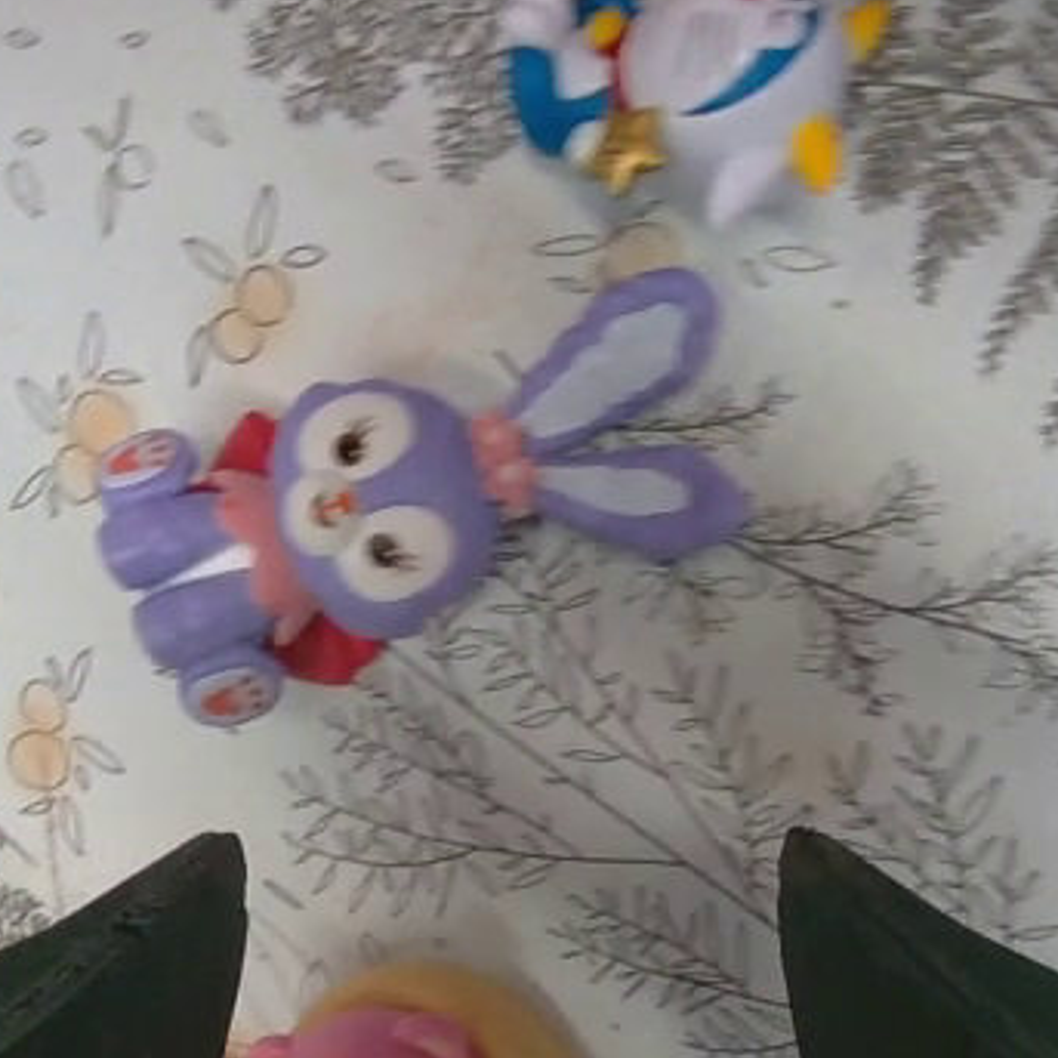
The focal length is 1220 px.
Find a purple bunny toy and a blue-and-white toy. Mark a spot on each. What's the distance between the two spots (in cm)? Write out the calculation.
Purple bunny toy: at (347, 522), depth: about 16.1 cm
Blue-and-white toy: at (710, 81), depth: about 14.3 cm
Difference across the image: about 6.8 cm
Depth difference = 16.1 - 14.3 = 1.8 cm
Straight-line distance = sqrt(difference across the image^2 + depth difference^2) = sqrt(6.8^2 + 1.8^2) = 7.0 cm
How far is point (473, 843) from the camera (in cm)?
19.6
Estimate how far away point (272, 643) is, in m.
0.18
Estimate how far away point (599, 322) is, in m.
0.17
